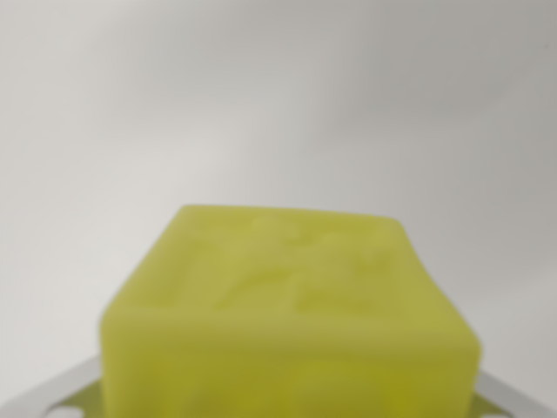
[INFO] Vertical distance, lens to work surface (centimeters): 21.1
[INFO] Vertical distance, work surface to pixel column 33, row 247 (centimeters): 0.0
